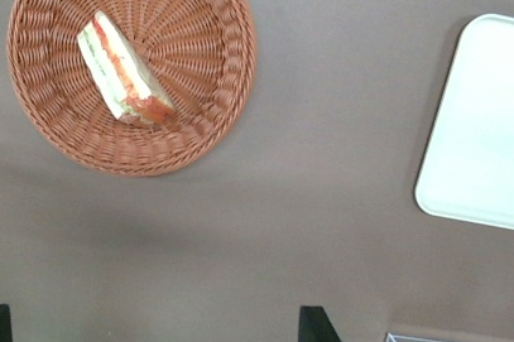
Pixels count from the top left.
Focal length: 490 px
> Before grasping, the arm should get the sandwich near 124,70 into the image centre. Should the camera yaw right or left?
left
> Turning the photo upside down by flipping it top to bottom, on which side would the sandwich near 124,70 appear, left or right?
left
